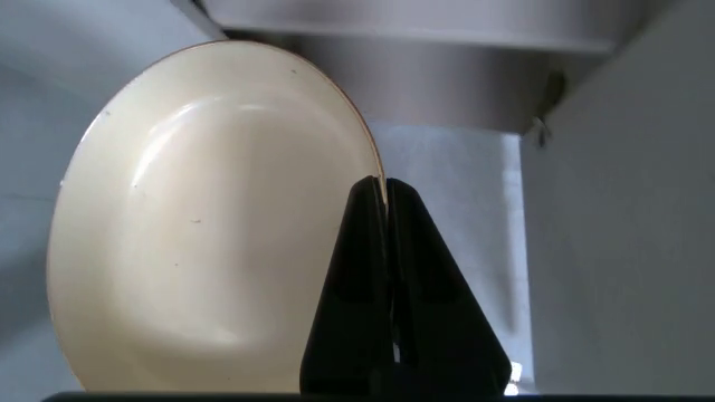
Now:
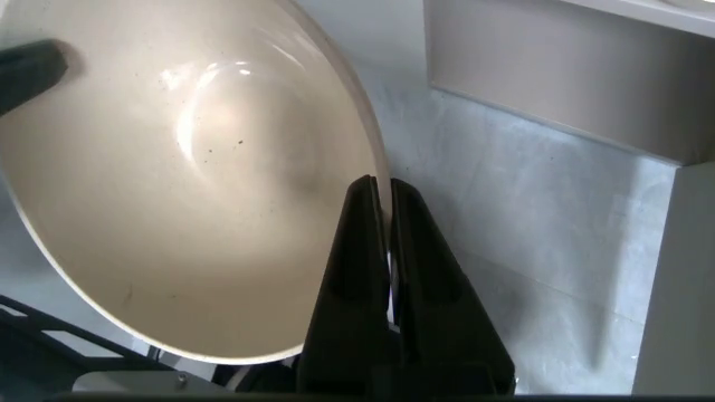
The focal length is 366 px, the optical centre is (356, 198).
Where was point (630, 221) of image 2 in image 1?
[510, 192]
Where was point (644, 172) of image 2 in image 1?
[508, 146]
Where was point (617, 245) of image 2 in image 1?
[504, 215]
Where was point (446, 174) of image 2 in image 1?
hidden
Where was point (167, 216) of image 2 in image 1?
out of view
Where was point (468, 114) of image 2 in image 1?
hidden
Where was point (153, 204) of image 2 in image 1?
out of view
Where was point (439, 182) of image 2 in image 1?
hidden
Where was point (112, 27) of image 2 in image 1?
out of view
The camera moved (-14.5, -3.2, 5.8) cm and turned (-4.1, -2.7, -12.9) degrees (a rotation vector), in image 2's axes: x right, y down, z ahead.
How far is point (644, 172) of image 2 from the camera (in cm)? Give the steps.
In image 1: (508, 146)
Lens distortion: small
Corrected for the turn = (508, 146) rotated by (4.1, 2.7, 12.9) degrees = (541, 156)
Disparity in x = 541 - 644 = -103 px
Pixels from centre = 541 - 356 = 185 px
Depth = (focal length * move right - pixels from centre * move ahead) / disparity = (366 * (-14.5) - 185 * 5.8) / (-103) = (-5307 - 1073) / (-103) = -6380 / (-103) = 61.9 cm
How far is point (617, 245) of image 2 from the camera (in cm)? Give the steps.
In image 1: (504, 215)
Lens distortion: small
Corrected for the turn = (504, 215) rotated by (4.1, 2.7, 12.9) degrees = (519, 224)
Disparity in x = 519 - 617 = -98 px
Pixels from centre = 519 - 356 = 163 px
Depth = (focal length * move right - pixels from centre * move ahead) / disparity = (366 * (-14.5) - 163 * 5.8) / (-98) = (-5307 - 945.4) / (-98) = -6252.4 / (-98) = 63.8 cm
